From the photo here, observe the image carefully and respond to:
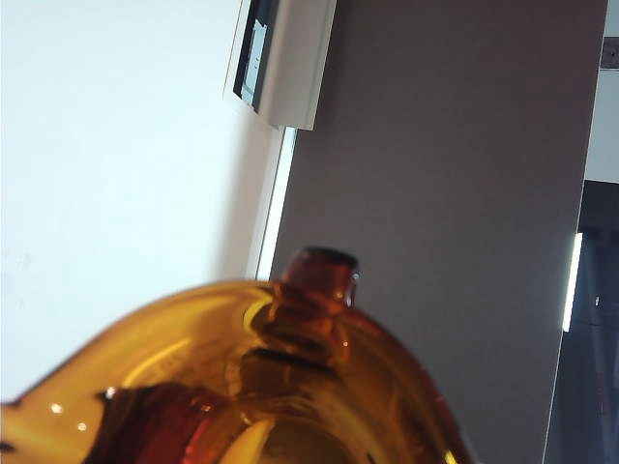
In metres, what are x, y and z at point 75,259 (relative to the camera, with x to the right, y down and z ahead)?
(-0.154, 0.019, 0.284)

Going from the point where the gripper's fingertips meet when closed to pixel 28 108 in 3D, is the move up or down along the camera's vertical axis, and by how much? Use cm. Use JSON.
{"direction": "up", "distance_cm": 10.3}

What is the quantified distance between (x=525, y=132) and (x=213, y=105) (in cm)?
31.9

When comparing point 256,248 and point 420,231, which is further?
point 256,248

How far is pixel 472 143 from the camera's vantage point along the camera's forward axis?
18.73 inches

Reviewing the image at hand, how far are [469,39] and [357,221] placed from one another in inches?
9.37

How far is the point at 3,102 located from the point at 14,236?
0.071 m

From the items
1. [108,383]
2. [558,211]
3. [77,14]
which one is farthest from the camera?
[558,211]

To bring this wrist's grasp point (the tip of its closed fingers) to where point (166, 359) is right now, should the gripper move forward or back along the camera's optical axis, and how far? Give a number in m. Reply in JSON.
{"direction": "back", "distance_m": 0.023}

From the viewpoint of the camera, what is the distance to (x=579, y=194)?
437 millimetres

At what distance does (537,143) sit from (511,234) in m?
0.098

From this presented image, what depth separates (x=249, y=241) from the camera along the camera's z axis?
0.522 meters

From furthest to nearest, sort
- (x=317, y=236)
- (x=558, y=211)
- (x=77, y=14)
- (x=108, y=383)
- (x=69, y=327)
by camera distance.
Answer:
1. (x=317, y=236)
2. (x=558, y=211)
3. (x=69, y=327)
4. (x=77, y=14)
5. (x=108, y=383)

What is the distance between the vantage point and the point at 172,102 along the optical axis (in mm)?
352

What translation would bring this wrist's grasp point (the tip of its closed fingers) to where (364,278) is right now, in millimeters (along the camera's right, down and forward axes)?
(64, 17, 397)

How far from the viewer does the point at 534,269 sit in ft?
1.448

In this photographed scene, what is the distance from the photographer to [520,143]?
0.461 metres

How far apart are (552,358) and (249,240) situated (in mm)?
341

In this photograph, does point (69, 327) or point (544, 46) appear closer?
point (69, 327)

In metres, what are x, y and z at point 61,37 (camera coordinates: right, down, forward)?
(-0.144, -0.110, 0.251)

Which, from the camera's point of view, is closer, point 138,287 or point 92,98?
point 92,98

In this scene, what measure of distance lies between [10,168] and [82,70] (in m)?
0.076

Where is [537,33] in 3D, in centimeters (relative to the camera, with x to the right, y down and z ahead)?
(23.7, -21.1, 47.2)

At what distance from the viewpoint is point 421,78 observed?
1.649 ft

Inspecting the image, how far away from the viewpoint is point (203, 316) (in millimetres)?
73

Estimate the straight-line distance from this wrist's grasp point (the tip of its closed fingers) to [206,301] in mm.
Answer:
35

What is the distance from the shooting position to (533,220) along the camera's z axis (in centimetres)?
44.7
